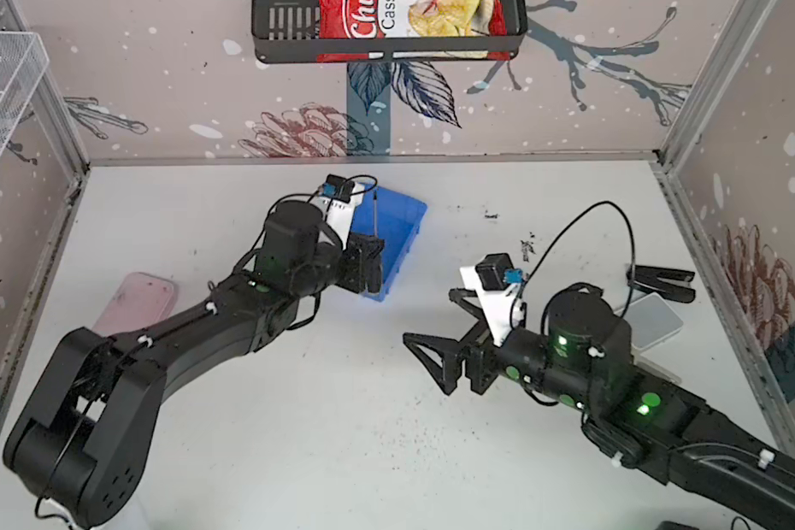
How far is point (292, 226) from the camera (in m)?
0.692
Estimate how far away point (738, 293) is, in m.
1.075
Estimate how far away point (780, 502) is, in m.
0.481
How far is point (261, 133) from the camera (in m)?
1.229
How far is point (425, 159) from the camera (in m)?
1.272
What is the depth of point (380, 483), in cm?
84.9
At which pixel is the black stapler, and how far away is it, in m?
(667, 283), 1.019 m
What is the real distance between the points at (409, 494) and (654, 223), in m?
0.672
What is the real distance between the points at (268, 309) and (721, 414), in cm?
43.5
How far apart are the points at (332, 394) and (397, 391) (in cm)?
9.6
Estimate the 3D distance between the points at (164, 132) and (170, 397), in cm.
77.5
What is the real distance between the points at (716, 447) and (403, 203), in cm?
65.9
